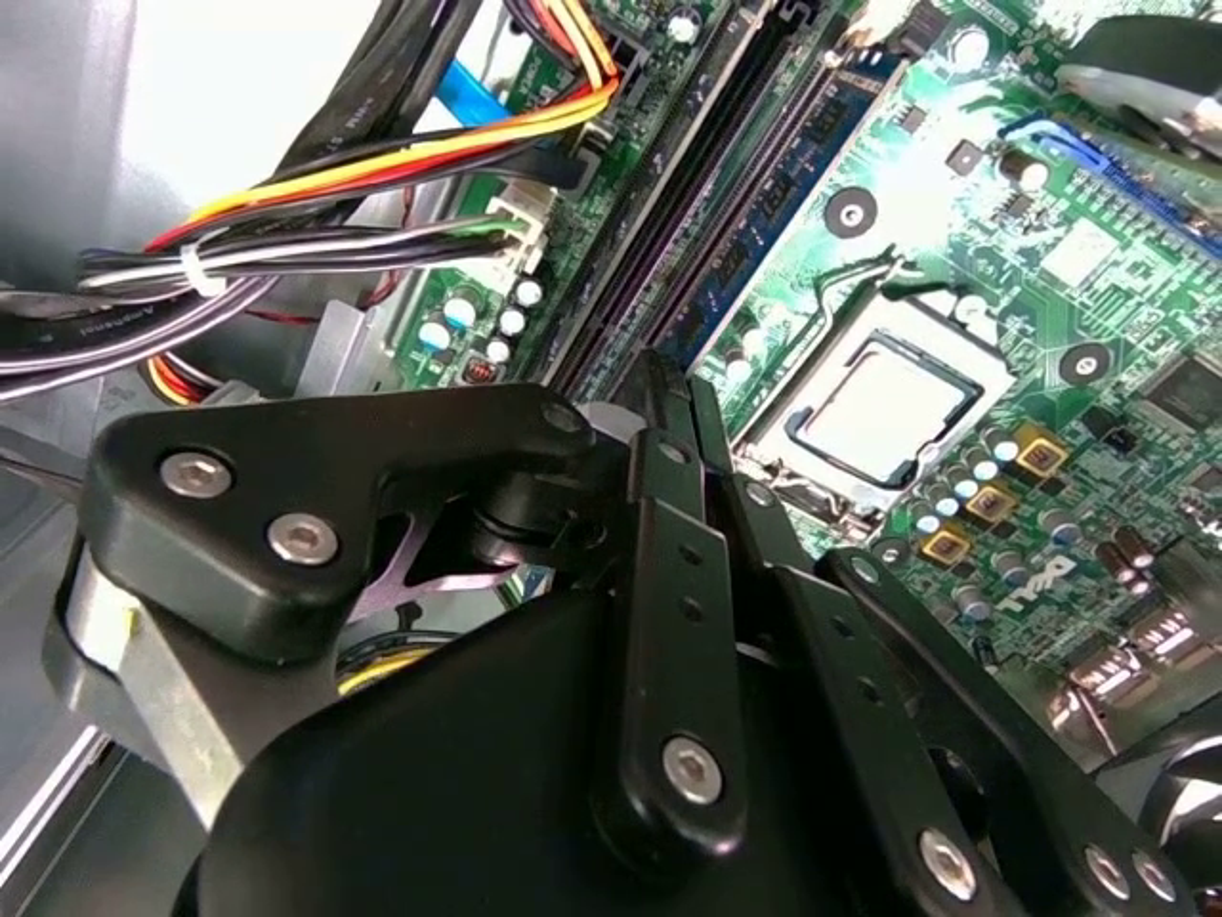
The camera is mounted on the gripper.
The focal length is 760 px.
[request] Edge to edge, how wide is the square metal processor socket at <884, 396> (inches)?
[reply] 2.2
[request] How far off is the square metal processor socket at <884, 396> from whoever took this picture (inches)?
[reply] 7.7
